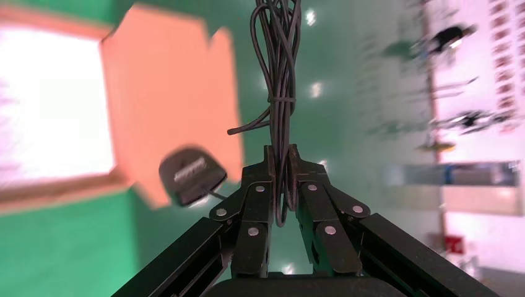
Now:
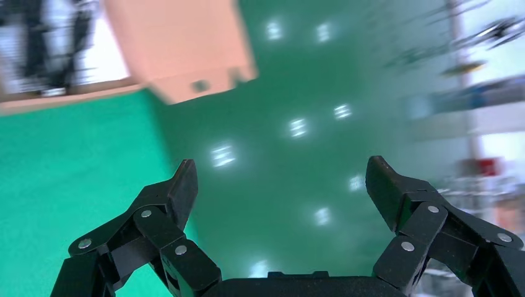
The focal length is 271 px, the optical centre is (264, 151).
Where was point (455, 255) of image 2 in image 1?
on the gripper
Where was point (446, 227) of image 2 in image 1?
on the gripper
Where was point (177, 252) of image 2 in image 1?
on the gripper
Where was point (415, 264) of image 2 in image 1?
on the gripper
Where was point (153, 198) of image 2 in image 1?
on the gripper
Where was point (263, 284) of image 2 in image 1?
on the gripper
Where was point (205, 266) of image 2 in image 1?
on the gripper
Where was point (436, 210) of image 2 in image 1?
on the gripper
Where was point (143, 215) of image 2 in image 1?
on the gripper
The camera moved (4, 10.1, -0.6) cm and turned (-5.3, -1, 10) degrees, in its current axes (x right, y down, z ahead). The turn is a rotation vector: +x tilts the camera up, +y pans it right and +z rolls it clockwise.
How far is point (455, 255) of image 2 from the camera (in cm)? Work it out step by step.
Match in image 1: it moves with the camera, so can't triangulate
Estimated depth ≈ 9.5 cm
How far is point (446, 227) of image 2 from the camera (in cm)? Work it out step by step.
Match in image 1: it moves with the camera, so can't triangulate
Estimated depth ≈ 9.8 cm
